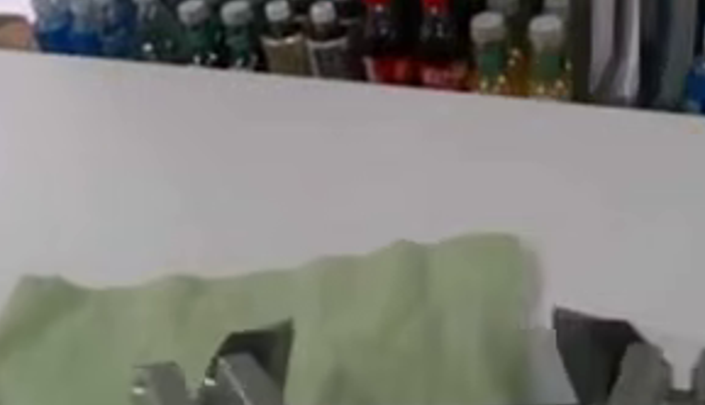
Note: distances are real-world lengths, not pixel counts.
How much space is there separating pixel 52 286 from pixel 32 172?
0.287 ft

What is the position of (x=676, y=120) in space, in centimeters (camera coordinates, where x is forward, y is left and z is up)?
(29.8, -12.3, 3.1)

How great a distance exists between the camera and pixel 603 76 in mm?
760

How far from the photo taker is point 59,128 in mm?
388

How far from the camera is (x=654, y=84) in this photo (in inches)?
32.61

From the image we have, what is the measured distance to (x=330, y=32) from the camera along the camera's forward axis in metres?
1.014

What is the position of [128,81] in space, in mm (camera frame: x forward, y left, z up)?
(414, 112, 61)

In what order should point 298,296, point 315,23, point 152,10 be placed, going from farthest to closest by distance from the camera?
point 152,10 → point 315,23 → point 298,296

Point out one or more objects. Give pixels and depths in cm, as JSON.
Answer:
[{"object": "pale green sleeve", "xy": [376, 337], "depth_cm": 24.0}]

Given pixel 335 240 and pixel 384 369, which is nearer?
pixel 384 369

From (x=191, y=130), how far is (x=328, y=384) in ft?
0.550

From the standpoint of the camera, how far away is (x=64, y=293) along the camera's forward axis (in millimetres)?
285

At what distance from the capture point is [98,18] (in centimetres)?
120.2

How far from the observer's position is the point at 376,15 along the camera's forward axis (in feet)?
3.142

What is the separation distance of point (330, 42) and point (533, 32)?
0.262 meters

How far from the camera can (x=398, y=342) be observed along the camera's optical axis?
23.6 cm

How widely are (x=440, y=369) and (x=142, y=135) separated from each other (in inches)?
7.77

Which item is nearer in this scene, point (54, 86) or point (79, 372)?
point (79, 372)
